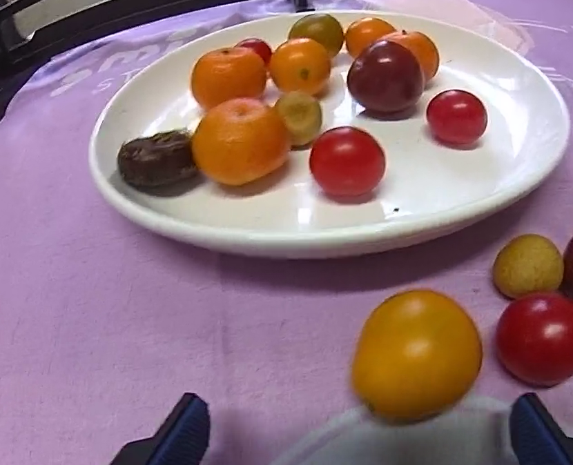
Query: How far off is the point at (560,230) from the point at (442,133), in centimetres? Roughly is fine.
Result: 8
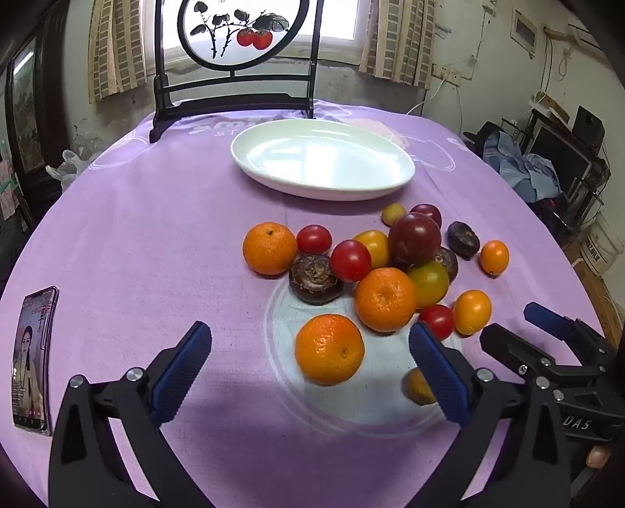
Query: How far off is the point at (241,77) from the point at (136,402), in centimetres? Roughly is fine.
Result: 55
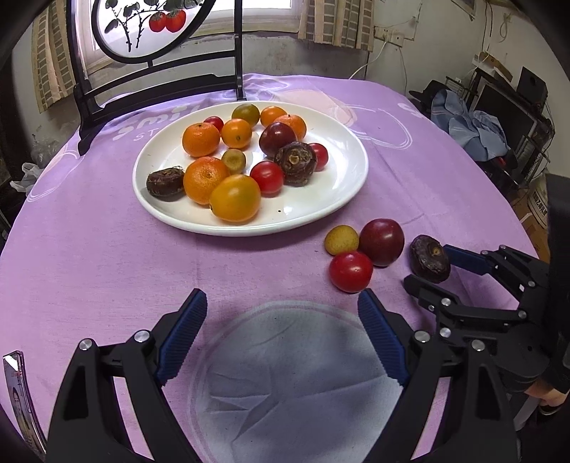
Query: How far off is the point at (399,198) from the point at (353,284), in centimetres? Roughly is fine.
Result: 14
